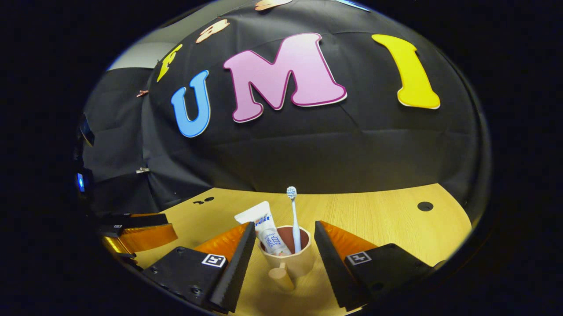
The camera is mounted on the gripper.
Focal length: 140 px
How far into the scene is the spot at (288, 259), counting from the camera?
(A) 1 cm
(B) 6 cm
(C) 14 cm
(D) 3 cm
C

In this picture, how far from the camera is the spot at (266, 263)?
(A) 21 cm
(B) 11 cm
A

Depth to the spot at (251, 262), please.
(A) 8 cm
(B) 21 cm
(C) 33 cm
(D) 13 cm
B

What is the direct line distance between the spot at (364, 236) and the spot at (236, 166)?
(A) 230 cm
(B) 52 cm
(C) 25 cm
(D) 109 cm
B

